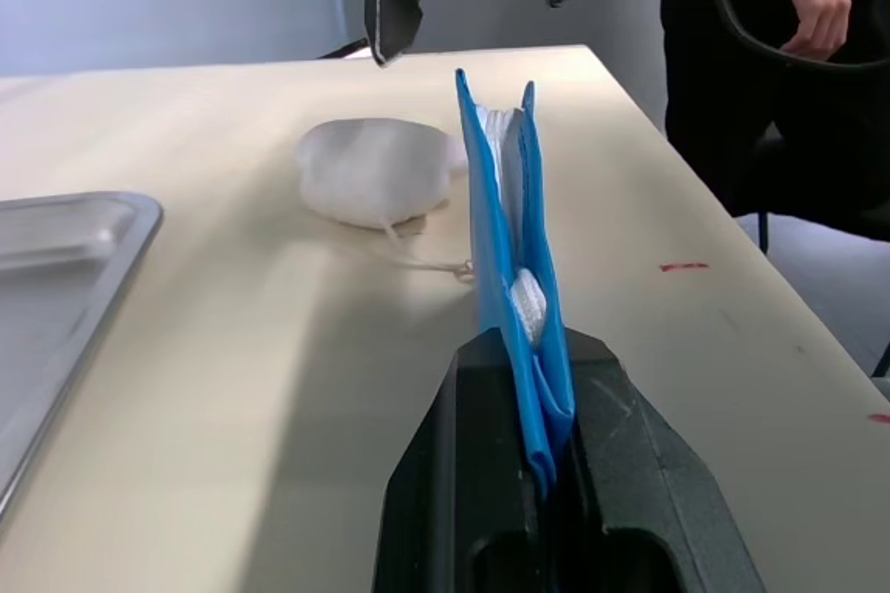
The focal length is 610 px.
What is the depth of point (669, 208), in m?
0.31
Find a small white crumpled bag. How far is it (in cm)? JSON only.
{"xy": [372, 171], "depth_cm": 28.8}
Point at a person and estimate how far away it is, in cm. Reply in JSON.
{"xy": [816, 8], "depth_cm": 79.1}
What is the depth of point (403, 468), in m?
0.07
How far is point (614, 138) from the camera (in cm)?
40.4
